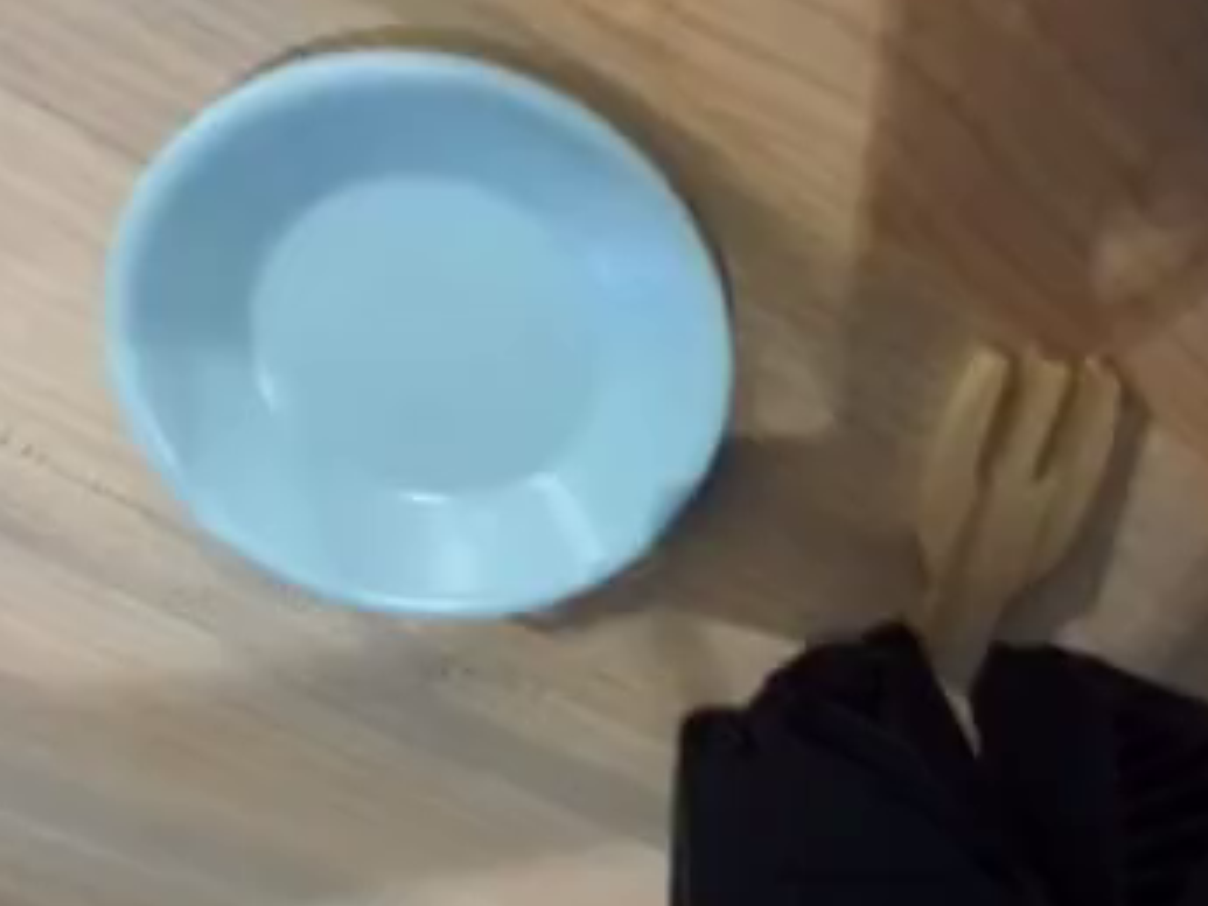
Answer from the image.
breadth of the light blue plate:
3.1 inches
range to the light blue plate:
6.7 inches
Euclidean distance the fork at x=1010, y=480 to the light blue plate at x=421, y=330:
3.4 inches
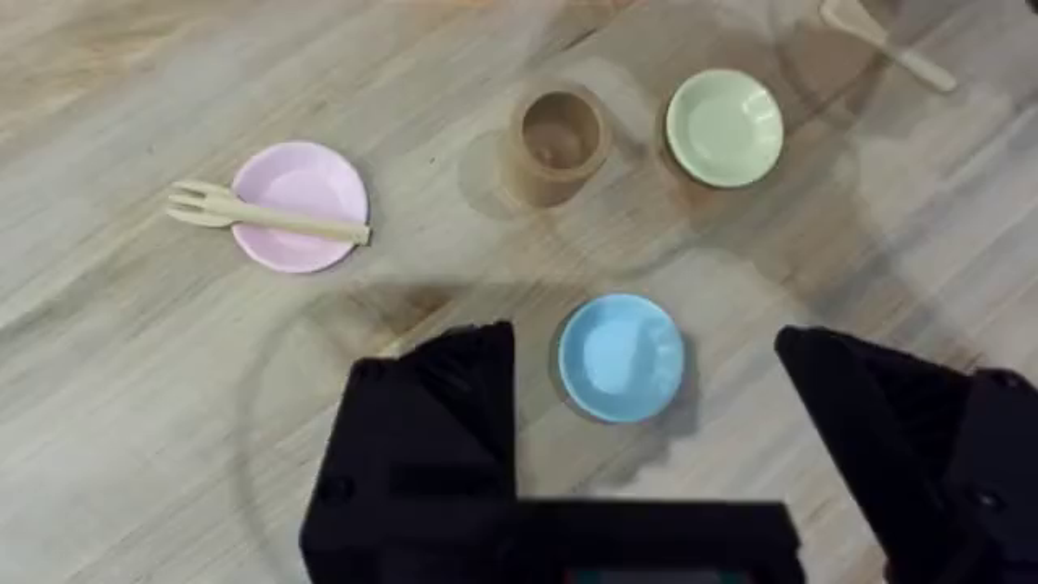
range to the light blue plate at x=620, y=357:
14.6 inches
Euclidean distance the pink plate at x=300, y=201 to the fork at x=261, y=213:
1.0 inches
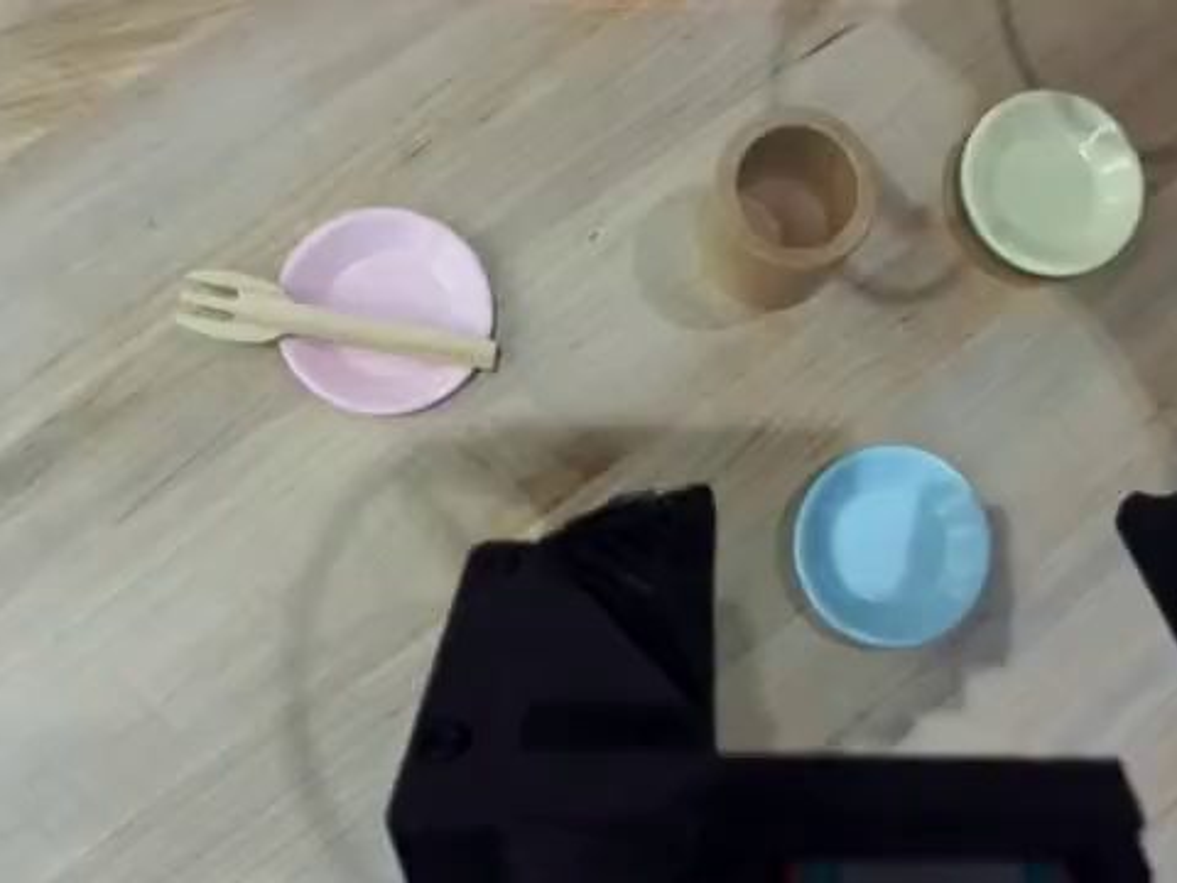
range to the small pale wooden fork:
12.9 inches
Euclidean distance the small round pale pink plate at x=386, y=307 to the small brown cylindrical container at x=795, y=199:
6.5 inches
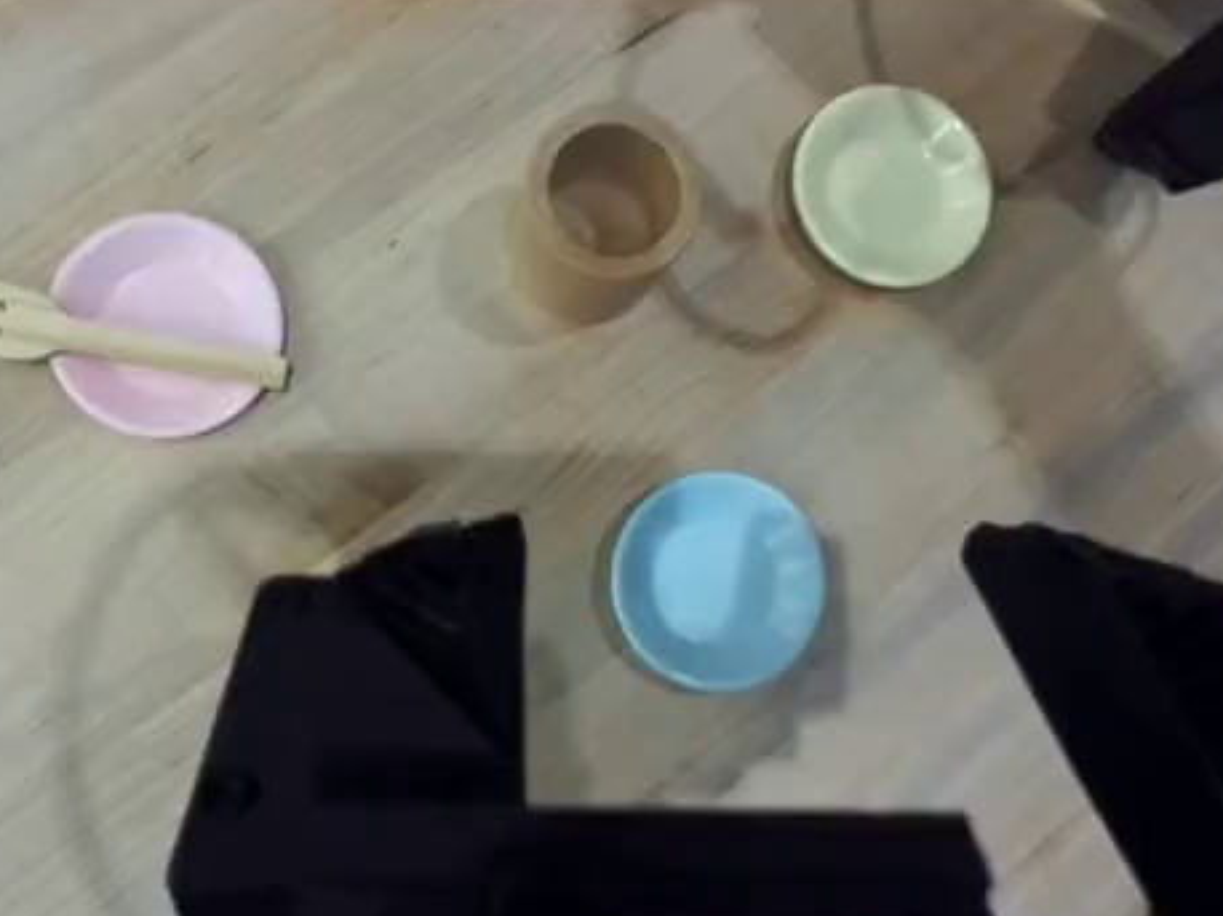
range to the pink plate at x=166, y=319:
13.4 inches
Euclidean distance the blue plate at x=722, y=575 to the pink plate at x=166, y=319:
8.6 inches
